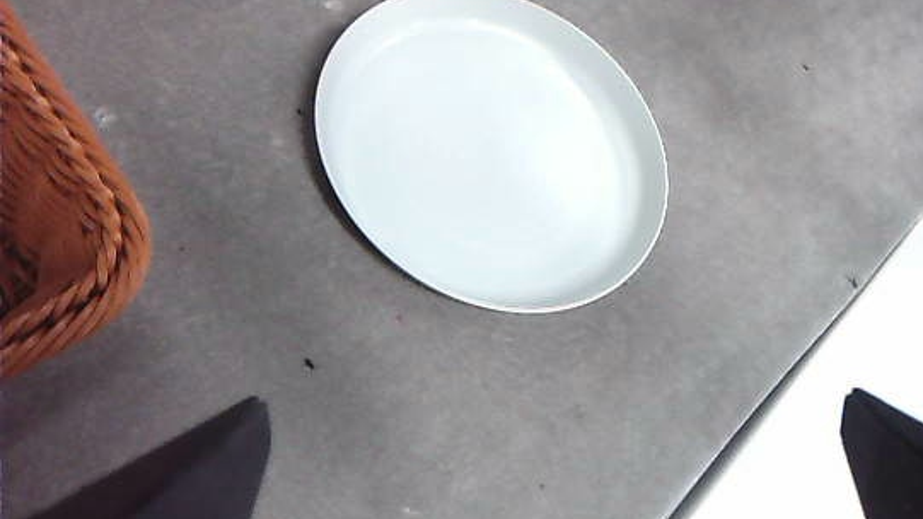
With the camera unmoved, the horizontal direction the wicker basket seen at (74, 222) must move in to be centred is right.
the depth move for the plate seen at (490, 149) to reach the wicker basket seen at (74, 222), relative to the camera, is closer
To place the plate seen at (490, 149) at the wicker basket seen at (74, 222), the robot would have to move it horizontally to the left in the image.
